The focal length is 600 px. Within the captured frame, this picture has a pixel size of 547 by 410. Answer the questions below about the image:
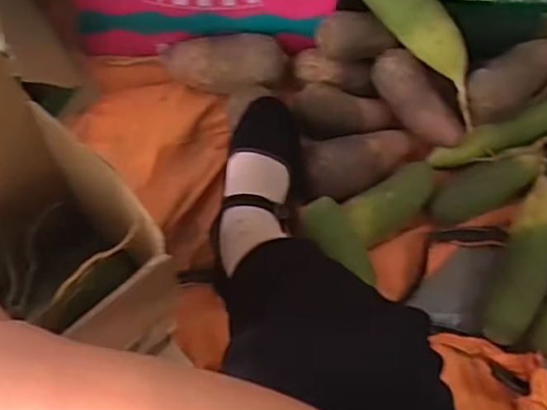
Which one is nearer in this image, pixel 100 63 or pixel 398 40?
pixel 398 40

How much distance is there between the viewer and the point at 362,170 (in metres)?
0.741

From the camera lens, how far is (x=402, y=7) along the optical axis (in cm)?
72.7

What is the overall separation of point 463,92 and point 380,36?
0.400 feet

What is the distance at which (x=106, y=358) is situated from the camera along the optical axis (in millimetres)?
230

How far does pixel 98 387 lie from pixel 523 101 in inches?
26.62

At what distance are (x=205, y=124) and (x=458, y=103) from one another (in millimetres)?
324

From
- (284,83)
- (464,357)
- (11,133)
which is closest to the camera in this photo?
(11,133)

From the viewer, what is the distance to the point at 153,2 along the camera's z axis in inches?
29.72

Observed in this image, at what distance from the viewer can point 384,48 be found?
76.3cm

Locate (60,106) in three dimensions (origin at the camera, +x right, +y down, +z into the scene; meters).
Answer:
(-0.278, -0.130, 0.764)

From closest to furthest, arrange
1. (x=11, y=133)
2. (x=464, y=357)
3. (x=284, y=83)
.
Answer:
(x=11, y=133) < (x=464, y=357) < (x=284, y=83)

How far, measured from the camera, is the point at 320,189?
727 millimetres

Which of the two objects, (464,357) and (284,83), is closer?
(464,357)

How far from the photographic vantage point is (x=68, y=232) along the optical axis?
0.529m

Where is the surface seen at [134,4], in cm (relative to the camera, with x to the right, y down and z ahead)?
(-17.8, -25.8, 75.5)

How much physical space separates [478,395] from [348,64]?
17.30 inches

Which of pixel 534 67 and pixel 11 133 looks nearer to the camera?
pixel 11 133

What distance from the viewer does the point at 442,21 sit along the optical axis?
72.4 centimetres

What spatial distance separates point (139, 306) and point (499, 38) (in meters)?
0.641

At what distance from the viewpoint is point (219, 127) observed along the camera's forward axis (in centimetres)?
80.3

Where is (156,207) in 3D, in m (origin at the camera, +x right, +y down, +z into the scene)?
(-0.143, 0.003, 0.718)

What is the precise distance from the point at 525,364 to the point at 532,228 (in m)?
0.156
